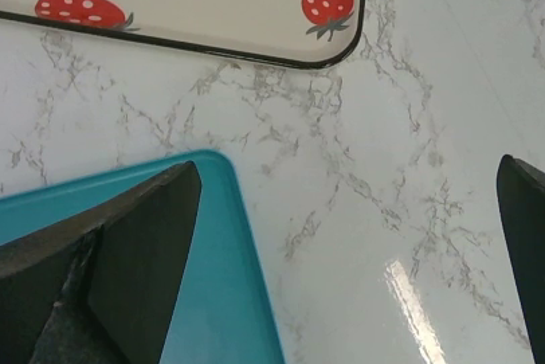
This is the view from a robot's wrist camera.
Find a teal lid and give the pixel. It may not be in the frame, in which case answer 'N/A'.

x=204, y=323

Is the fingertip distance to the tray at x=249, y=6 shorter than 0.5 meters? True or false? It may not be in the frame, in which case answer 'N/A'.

True.

